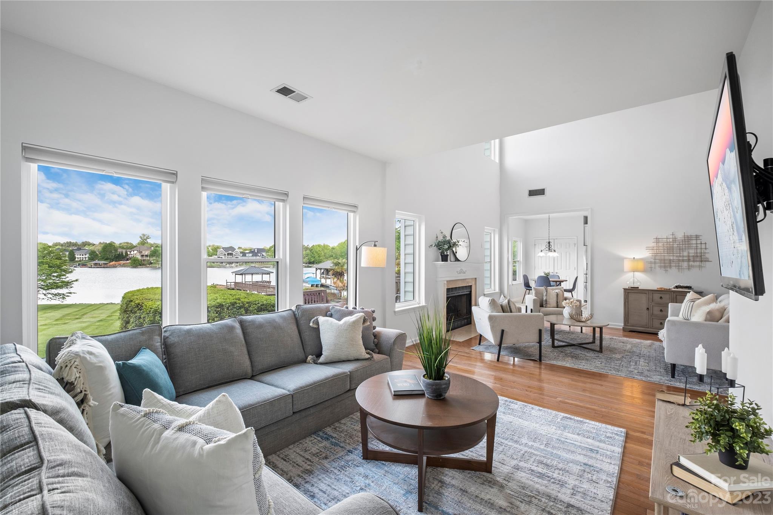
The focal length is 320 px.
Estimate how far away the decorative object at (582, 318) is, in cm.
479.0
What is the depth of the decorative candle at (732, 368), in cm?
176.0
